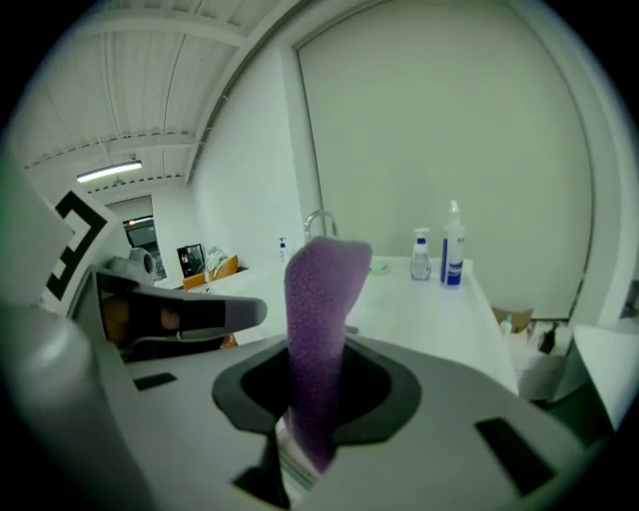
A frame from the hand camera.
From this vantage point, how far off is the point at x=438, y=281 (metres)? I'd say 0.406m.
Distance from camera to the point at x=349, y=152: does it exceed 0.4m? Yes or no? Yes
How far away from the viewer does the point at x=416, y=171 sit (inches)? About 22.5in.
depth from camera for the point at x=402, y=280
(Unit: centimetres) Somewhere near 47.2cm.
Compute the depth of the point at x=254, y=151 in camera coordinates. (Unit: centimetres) Maybe 96.3cm.
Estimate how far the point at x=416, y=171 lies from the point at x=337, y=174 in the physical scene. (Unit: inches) Straight line: 16.8in.
